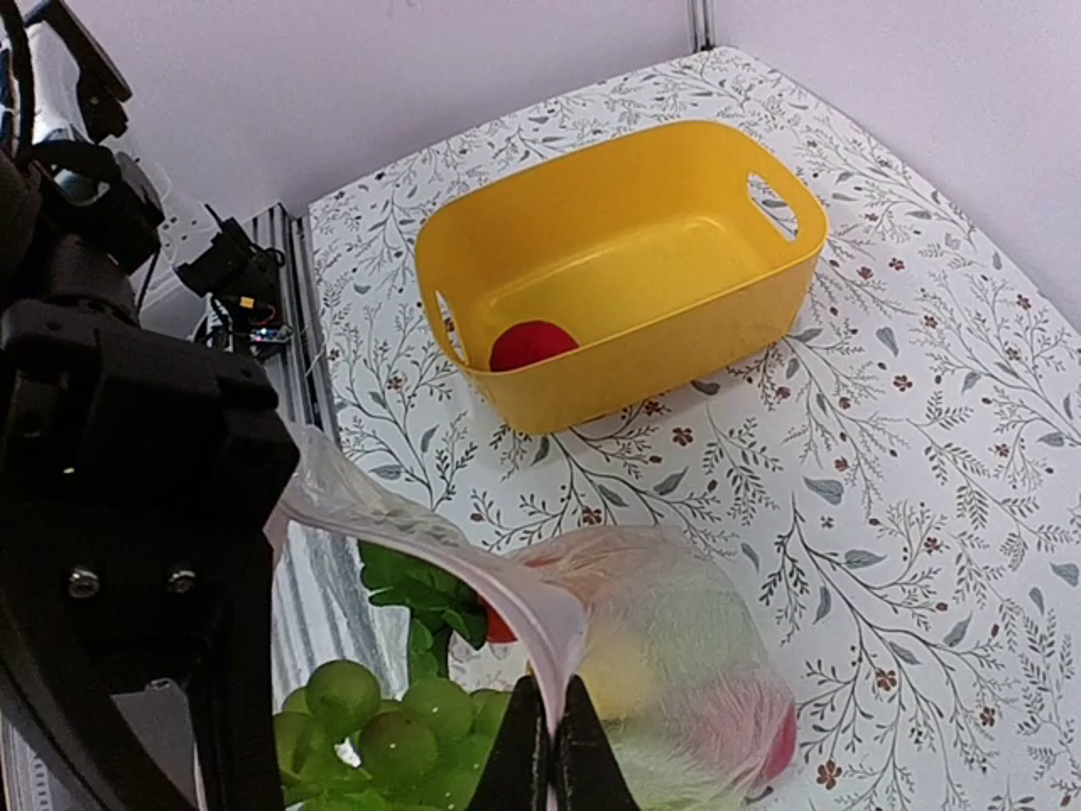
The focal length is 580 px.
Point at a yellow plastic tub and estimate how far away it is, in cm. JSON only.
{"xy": [635, 244], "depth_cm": 55.8}
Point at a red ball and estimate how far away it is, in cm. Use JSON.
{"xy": [531, 342], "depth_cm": 44.0}
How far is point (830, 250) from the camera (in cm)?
51.0
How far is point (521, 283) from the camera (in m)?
0.56
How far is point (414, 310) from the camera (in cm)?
58.4
